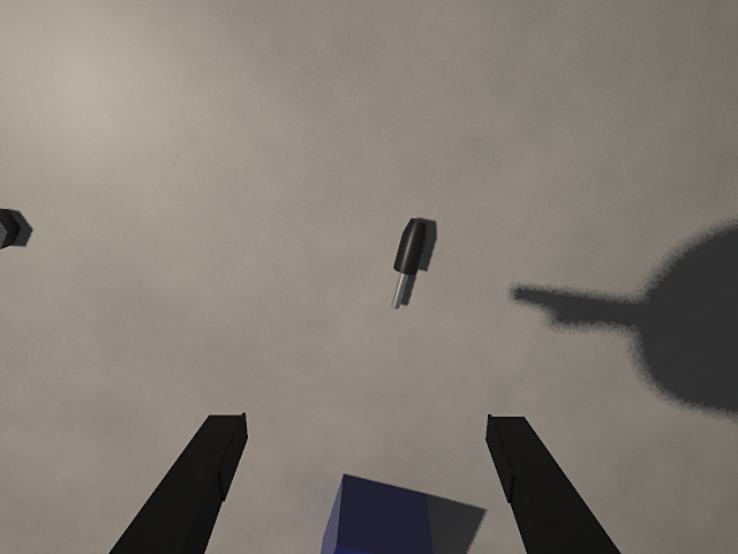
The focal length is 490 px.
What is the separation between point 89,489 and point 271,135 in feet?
0.694

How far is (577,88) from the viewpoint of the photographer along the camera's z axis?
192 mm

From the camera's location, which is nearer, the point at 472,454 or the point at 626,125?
the point at 626,125

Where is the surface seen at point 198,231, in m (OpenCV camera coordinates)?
(-0.074, -0.020, 0.213)

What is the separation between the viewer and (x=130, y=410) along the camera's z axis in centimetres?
24.3

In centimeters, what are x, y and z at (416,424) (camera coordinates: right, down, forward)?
(2.4, 7.3, 24.3)

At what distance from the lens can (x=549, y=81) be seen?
0.628 feet

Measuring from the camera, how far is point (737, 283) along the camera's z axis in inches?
8.51

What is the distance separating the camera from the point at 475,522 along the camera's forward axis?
26.1 cm

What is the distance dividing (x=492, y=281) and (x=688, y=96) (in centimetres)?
10.5

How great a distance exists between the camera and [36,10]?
187mm

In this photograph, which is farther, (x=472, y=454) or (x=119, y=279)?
(x=472, y=454)

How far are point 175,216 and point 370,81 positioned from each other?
3.95 inches

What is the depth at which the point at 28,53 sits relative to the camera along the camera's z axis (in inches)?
7.55

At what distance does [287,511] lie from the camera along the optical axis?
262mm

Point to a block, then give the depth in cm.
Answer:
[377, 519], 23.0 cm

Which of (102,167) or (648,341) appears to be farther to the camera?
(648,341)

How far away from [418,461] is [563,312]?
0.343ft

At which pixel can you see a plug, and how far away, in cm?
(408, 256), 20.4 cm
